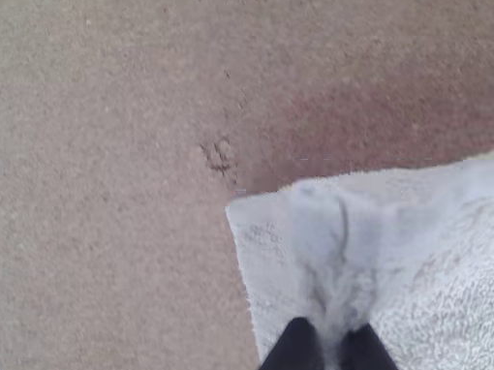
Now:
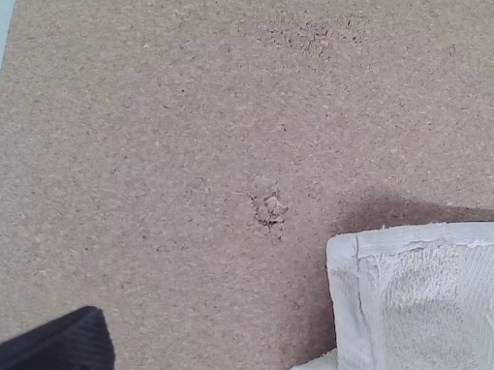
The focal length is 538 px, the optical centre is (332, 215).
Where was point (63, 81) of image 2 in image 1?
[20, 69]
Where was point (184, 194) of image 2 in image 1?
[137, 152]
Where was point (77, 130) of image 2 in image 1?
[35, 110]
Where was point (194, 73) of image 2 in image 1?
[133, 36]
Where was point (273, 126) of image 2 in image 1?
[214, 72]
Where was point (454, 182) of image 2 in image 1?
[416, 104]
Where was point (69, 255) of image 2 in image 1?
[42, 226]
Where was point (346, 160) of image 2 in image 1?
[293, 95]
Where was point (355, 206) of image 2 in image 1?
[308, 141]
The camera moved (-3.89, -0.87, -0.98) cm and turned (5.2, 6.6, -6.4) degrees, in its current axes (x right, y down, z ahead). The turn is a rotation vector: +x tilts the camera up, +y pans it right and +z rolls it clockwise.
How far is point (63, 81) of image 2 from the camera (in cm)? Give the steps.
In image 1: (20, 69)
Lens distortion: too large to triangulate
Depth ≈ 17.7 cm
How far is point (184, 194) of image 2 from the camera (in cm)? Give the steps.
In image 1: (137, 152)
Lens distortion: too large to triangulate
Depth ≈ 19.3 cm
